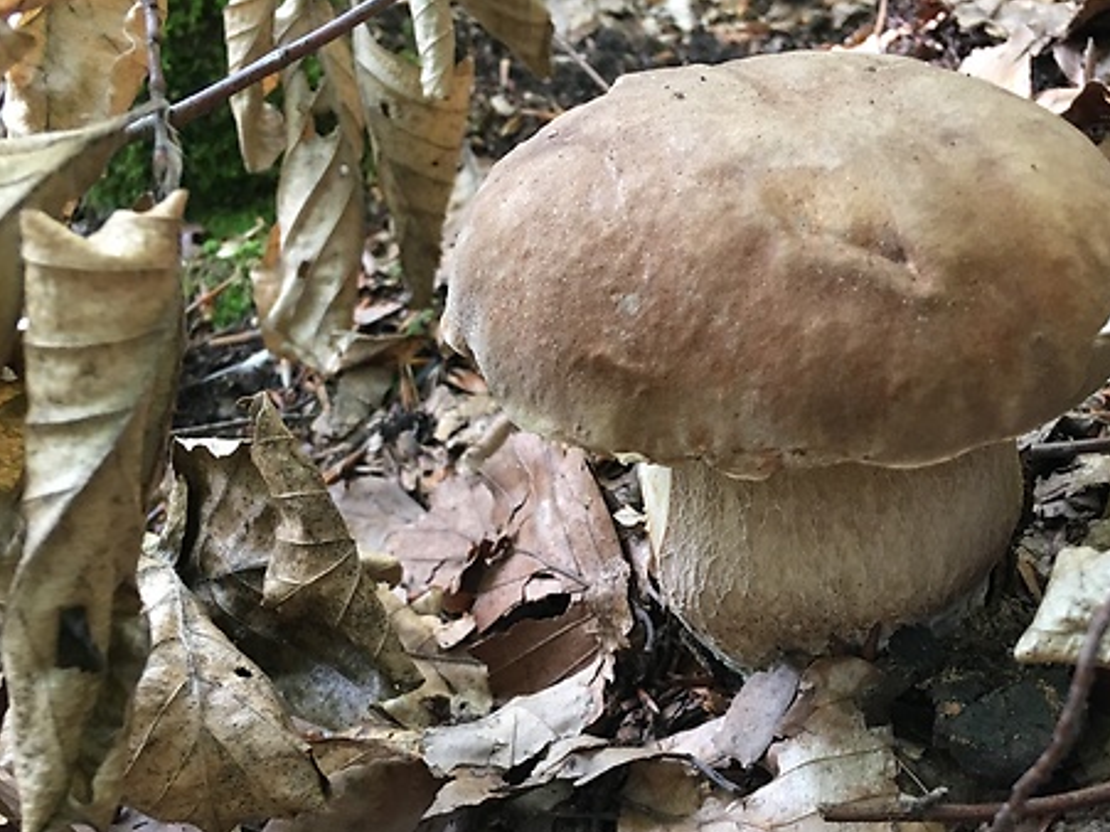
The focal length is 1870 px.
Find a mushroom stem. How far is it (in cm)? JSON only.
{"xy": [825, 547], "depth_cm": 30.5}
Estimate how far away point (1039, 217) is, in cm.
27.0
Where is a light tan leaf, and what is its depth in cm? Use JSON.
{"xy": [87, 503], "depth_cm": 23.6}
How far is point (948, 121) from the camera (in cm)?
28.3
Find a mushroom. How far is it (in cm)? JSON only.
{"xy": [801, 323], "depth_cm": 26.2}
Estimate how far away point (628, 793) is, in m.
0.302
